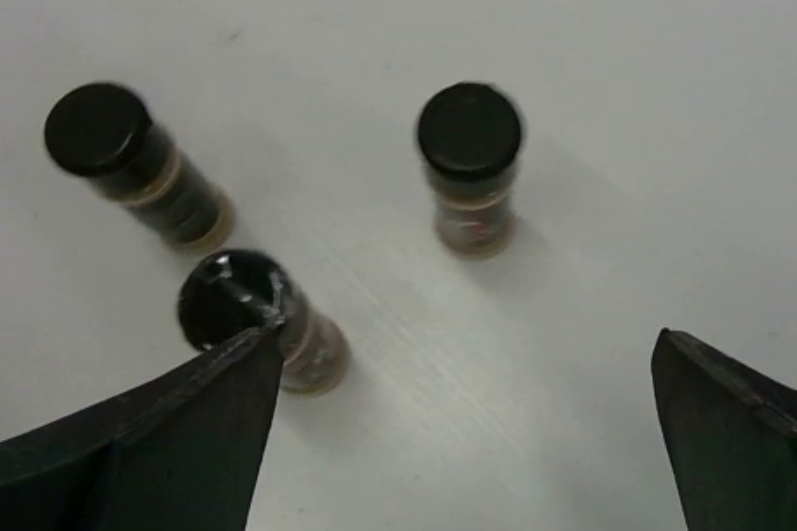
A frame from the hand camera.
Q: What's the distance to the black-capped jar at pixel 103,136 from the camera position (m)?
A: 0.257 meters from the camera.
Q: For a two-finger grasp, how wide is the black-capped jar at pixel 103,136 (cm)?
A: Looks like 3.3 centimeters.
